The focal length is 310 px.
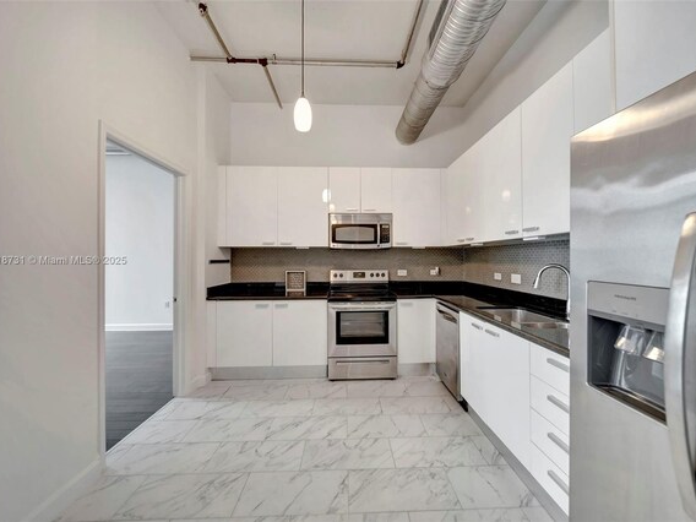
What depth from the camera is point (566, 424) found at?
1.31 m

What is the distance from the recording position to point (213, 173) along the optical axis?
347cm

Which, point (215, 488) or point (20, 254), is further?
point (215, 488)

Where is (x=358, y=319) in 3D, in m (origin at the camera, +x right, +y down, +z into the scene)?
(0.12, 0.62, 3.29)

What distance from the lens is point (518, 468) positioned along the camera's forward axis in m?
1.75

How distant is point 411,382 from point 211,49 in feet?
12.5

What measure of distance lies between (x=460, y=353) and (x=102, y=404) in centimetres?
250

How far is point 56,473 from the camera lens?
1.61m

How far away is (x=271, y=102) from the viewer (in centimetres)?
385

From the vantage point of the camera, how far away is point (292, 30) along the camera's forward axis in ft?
8.53

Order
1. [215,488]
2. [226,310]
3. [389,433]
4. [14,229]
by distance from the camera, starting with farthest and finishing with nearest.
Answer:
[226,310] → [389,433] → [215,488] → [14,229]

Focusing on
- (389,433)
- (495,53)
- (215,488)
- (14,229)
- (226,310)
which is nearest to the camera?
(14,229)

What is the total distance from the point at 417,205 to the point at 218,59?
2495mm

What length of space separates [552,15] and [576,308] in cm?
245

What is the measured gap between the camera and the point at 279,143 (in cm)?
391

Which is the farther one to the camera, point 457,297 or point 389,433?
point 457,297

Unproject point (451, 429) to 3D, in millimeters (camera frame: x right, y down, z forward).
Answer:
(783, 1263, 2268)

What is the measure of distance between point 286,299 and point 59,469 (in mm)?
1975

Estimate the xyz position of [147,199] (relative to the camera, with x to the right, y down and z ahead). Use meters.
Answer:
(-3.57, -1.11, 5.68)

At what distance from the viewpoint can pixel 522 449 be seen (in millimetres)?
1648

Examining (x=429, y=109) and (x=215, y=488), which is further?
(x=429, y=109)

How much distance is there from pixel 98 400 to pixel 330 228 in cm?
242

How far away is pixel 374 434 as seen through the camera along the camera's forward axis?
225 cm
